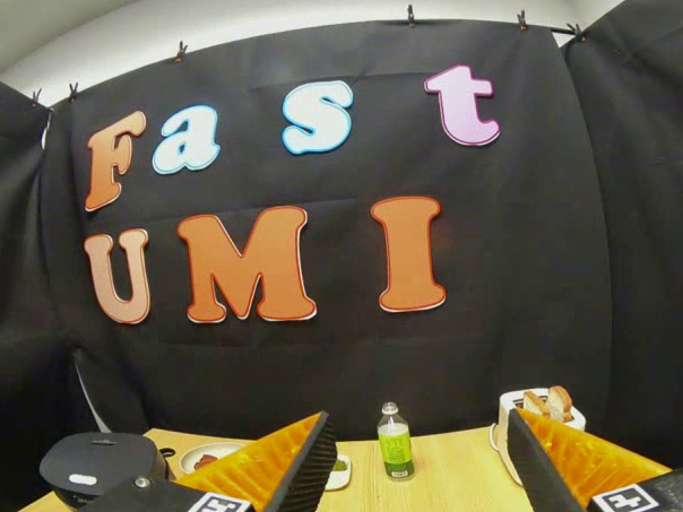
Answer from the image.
Question: Taking depth into account, what's the distance between point (460, 138) and point (449, 254)?
Answer: approximately 35.7 centimetres

Question: Give me the depth of point (642, 173).
Answer: approximately 65.5 centimetres

Question: Does the gap between the lens and point (449, 254) exceed 170 centimetres? True or false?
Answer: false

Question: Let me know the depth of point (391, 33).
Answer: approximately 90.8 centimetres

Question: Camera-to-point (675, 114) range?
Answer: approximately 52.1 centimetres

Question: Estimate depth: point (460, 138).
Answer: approximately 87.2 centimetres

